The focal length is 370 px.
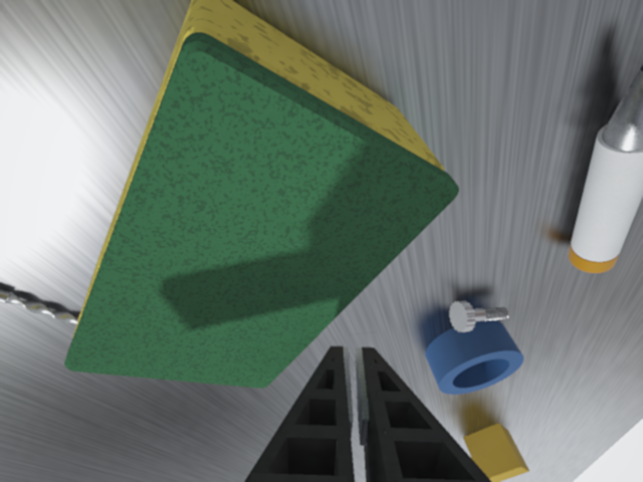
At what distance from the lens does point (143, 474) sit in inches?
10.22

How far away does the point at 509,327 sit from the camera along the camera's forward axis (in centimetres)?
21.1

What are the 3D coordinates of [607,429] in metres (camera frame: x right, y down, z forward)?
(0.361, 0.238, 0.465)

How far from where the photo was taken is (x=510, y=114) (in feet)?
0.363

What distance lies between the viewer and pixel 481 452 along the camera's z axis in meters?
0.341

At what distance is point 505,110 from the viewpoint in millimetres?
109

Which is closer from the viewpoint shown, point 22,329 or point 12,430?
point 22,329

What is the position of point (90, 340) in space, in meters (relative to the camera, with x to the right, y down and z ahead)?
(-0.053, 0.023, 0.085)

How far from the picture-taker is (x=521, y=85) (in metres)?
0.105

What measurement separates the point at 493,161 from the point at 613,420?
0.488 m

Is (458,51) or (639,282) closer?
(458,51)

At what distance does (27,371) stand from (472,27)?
0.657ft

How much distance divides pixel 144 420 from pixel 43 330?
0.304 ft

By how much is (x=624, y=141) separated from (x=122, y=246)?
13.8 cm

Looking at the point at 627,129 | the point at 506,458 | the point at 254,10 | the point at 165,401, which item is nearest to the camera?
the point at 254,10

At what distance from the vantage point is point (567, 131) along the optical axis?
4.69 inches

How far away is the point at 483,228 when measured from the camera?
14.5 centimetres

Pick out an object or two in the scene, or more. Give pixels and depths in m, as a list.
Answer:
- marker (611,186): 0.121 m
- sponge (250,209): 0.068 m
- bolt (468,315): 0.169 m
- cube (495,453): 0.334 m
